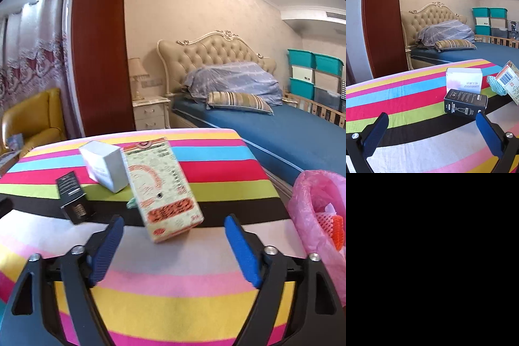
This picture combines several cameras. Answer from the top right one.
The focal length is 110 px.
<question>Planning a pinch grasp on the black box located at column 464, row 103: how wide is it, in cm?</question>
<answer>5.3 cm</answer>
